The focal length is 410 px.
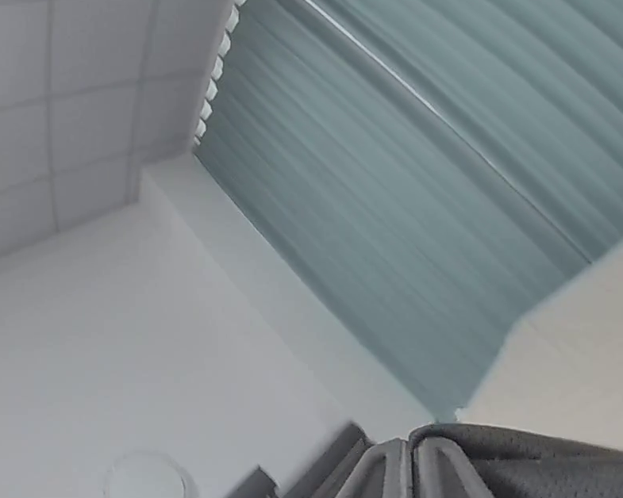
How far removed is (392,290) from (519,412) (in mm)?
1617

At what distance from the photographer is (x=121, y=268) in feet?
9.84

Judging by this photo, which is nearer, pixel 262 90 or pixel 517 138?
pixel 517 138

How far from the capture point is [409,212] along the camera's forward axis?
7.325 ft

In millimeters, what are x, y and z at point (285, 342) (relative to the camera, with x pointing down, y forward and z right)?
(628, 2791, -186)

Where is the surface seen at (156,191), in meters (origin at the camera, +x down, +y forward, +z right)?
(-0.432, 3.166, -1.209)

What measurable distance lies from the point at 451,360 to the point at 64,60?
112.93 inches

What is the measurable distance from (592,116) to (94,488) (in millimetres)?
3268

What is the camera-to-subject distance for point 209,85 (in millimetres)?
2978

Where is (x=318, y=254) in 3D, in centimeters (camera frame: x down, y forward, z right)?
(3.6, 285.2, 4.7)

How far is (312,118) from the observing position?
2434 millimetres

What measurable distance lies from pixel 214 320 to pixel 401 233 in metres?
1.50

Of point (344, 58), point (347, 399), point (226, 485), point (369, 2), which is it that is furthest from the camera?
point (347, 399)

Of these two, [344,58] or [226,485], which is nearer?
[344,58]

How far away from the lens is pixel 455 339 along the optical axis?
93.43 inches

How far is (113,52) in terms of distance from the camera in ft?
7.27

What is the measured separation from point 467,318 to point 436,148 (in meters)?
1.00

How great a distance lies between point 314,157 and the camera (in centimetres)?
254.0

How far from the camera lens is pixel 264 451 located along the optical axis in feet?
8.38

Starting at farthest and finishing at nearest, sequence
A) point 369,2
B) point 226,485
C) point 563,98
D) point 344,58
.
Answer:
point 226,485 > point 344,58 > point 369,2 > point 563,98

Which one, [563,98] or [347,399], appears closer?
[563,98]

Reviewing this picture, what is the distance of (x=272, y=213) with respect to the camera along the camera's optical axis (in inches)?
118.96

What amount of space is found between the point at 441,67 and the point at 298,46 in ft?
3.07
